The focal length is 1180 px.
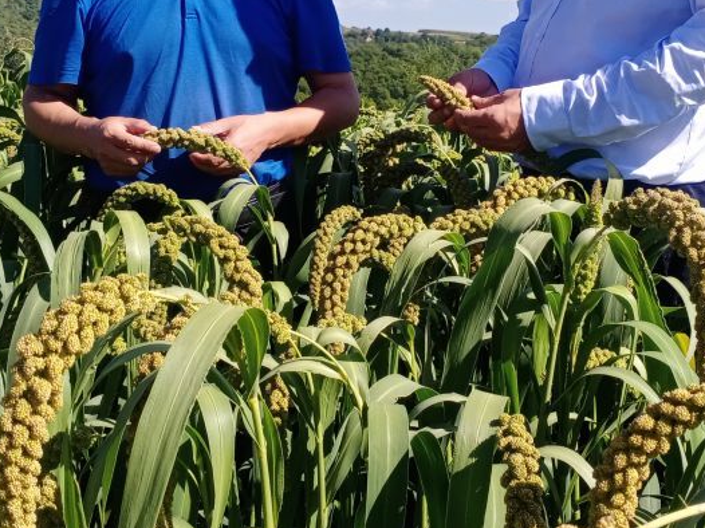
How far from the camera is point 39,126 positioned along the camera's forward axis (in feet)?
11.0

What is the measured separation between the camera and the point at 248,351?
57.3 inches

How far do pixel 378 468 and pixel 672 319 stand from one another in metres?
1.11

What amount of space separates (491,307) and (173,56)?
1.71 metres

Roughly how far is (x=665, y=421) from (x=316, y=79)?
2.55 m

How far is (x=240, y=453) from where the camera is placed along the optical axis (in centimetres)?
246

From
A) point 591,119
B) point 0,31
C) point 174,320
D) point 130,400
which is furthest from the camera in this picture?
point 0,31

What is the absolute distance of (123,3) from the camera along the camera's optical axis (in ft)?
11.0

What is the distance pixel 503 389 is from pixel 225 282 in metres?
0.58

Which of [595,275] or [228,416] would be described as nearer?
[228,416]

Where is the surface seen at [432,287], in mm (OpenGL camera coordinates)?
(182, -52, -2687)

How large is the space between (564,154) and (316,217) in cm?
90

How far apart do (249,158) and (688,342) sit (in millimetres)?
1442

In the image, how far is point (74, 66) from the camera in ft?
11.1

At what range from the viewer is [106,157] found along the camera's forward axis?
3.14 m

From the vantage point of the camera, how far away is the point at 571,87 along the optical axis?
111 inches

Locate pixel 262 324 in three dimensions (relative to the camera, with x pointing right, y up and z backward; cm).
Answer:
(-11, -7, -145)

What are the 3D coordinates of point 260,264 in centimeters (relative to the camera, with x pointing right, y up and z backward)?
(-25, 0, -327)

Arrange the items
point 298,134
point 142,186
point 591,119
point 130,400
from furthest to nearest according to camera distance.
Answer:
point 298,134 → point 591,119 → point 142,186 → point 130,400

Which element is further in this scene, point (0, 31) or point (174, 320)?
point (0, 31)

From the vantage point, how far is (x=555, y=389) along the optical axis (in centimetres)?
212

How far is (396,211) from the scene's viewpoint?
3.25 m

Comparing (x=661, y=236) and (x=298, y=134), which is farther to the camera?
(x=298, y=134)
